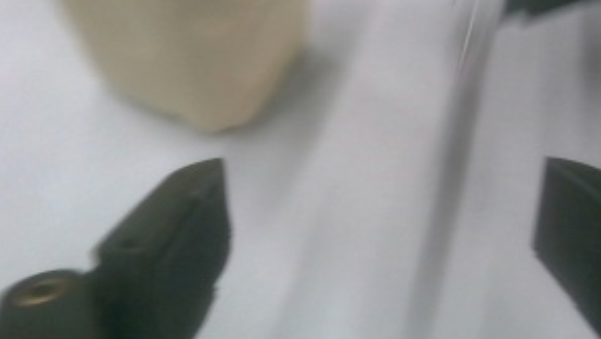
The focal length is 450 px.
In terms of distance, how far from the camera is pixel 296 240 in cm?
18.8

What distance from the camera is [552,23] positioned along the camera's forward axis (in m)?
0.26

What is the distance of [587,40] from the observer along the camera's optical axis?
257mm

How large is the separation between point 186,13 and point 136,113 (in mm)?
86

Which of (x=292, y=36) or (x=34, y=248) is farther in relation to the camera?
(x=292, y=36)

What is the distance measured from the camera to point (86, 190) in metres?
0.19

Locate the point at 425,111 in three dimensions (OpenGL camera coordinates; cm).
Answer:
(6.3, 2.9, -22.3)

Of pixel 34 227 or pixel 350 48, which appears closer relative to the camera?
pixel 34 227

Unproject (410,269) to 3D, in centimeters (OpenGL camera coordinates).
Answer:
(4.6, -4.1, -18.5)

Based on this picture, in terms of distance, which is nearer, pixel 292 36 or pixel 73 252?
pixel 73 252

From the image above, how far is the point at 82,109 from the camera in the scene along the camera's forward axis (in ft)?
0.69

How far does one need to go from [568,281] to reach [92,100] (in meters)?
0.20

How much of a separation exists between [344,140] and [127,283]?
154 mm

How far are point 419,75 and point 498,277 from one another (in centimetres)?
10.9

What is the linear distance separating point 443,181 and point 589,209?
0.427 ft

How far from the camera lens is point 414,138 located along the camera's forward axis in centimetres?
21.5

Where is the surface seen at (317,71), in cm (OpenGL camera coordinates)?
(0.9, 5.0, -23.0)

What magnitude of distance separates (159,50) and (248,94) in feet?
0.14

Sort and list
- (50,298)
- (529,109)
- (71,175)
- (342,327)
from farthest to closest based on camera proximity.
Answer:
(529,109)
(71,175)
(342,327)
(50,298)

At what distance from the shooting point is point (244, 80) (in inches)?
6.95

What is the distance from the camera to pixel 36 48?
22.4 centimetres

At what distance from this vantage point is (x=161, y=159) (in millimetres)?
201

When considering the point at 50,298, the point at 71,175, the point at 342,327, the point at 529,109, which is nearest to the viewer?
the point at 50,298
